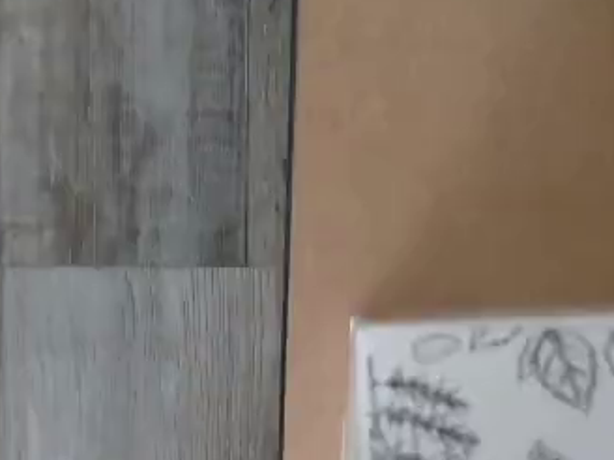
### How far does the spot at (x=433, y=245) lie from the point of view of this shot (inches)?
12.2 inches

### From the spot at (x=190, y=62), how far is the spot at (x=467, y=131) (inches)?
4.8 inches

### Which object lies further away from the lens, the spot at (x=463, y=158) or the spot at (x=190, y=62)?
the spot at (x=190, y=62)

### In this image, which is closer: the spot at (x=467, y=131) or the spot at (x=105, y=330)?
the spot at (x=467, y=131)

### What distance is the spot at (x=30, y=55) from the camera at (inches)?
15.5 inches

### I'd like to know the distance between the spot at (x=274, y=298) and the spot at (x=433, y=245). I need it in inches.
3.6 inches

